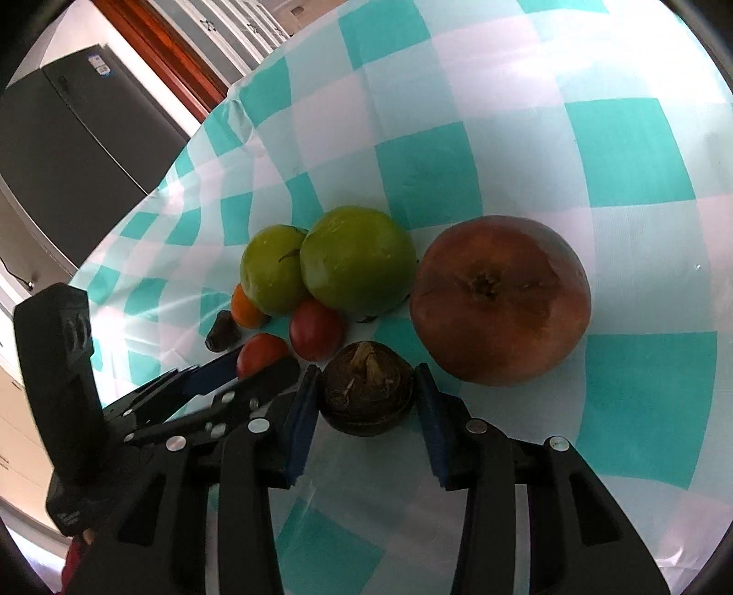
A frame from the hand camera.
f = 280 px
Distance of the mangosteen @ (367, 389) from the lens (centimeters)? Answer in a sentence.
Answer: The mangosteen @ (367, 389) sits 10.2cm from the camera.
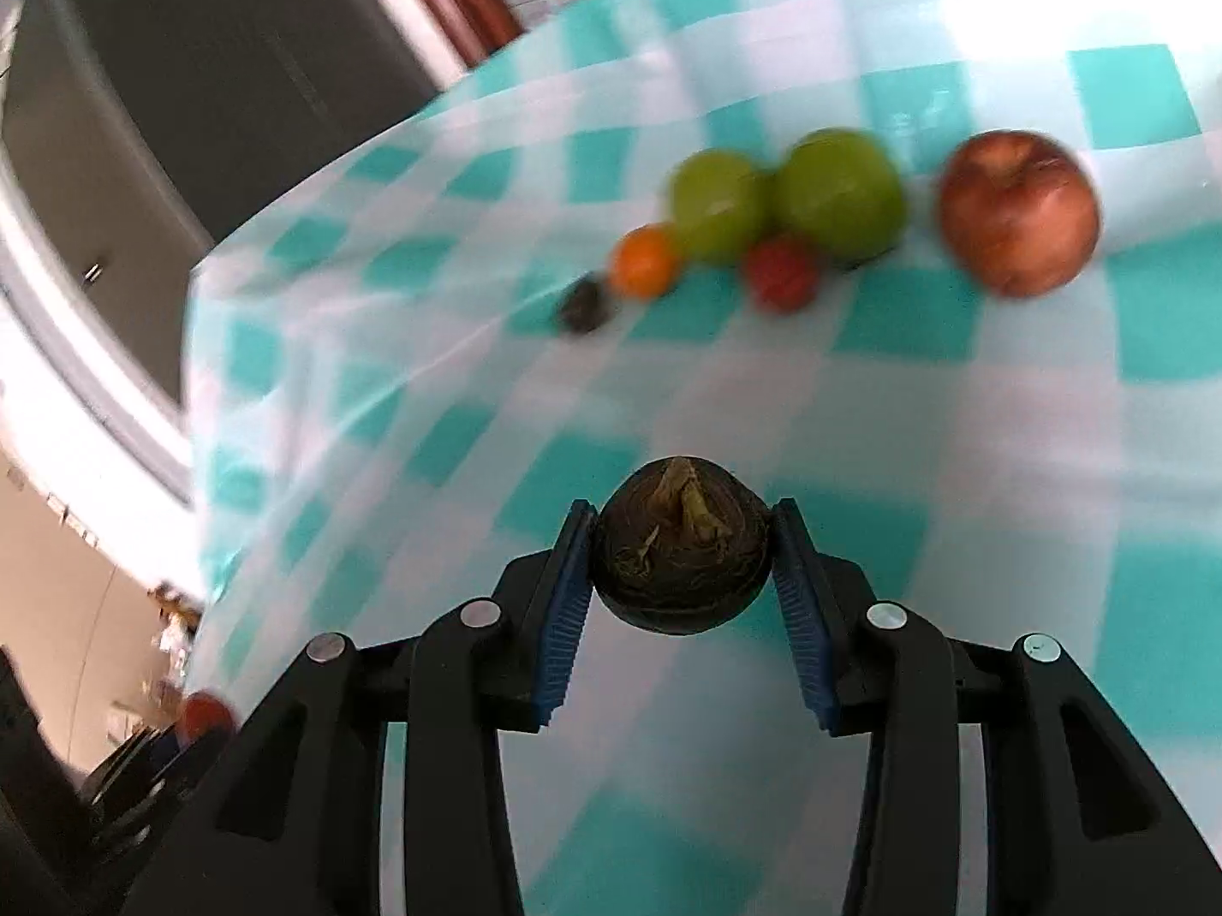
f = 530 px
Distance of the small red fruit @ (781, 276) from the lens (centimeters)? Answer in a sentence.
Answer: The small red fruit @ (781, 276) sits 22.1cm from the camera.
